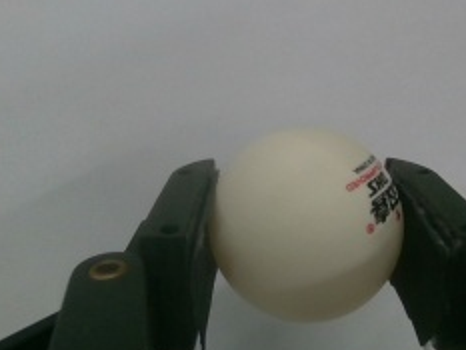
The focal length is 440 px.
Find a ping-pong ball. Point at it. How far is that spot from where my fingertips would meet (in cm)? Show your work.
Where the fingertips would meet: at (295, 197), depth ≈ 11.4 cm
Ping-pong ball: at (307, 217), depth ≈ 6.8 cm
Ahead = object depth − fingertip depth = 6.8 − 11.4 = -4.6 cm
Right of the fingertips ≈ -0.2 cm
Down from the fingertips ≈ 0.0 cm
Total distance = √(ahead² + right² + down²) = √((-4.6)² + (-0.2)² + 0.0²) = 4.6 cm
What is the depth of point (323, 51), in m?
0.20
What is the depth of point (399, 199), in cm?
7.6
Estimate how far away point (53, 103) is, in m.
0.16
